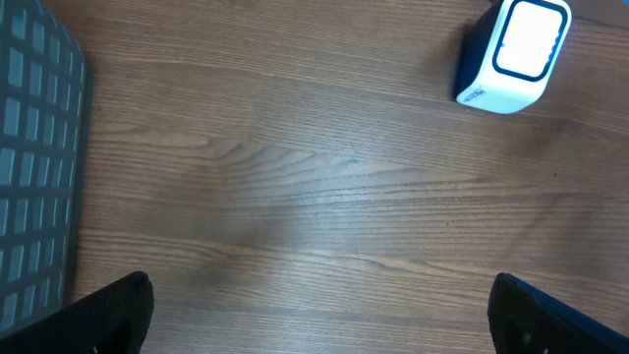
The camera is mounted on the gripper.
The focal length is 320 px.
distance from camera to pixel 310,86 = 16 in
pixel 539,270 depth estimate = 17 in
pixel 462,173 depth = 17 in
